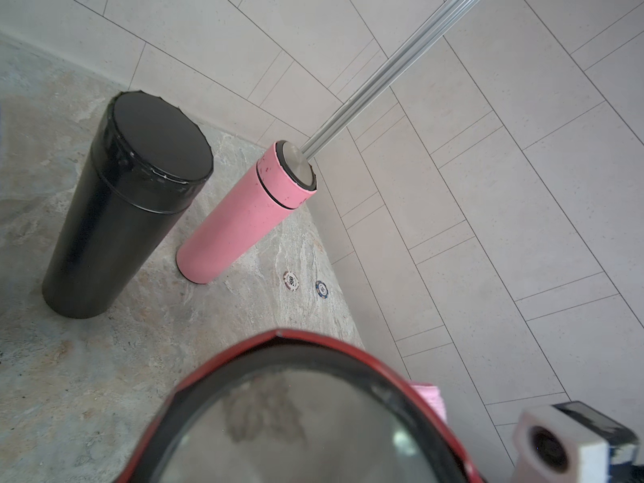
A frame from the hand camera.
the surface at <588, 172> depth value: 507 millimetres
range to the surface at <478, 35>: 598 millimetres
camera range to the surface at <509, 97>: 569 millimetres
